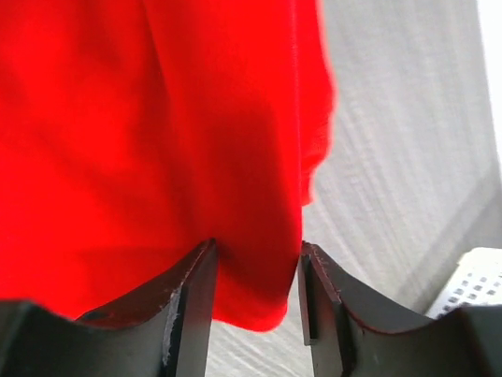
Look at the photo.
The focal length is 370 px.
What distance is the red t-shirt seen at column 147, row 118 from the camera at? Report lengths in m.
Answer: Approximately 0.156 m.
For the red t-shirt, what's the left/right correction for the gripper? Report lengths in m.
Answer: Left by 0.048 m.
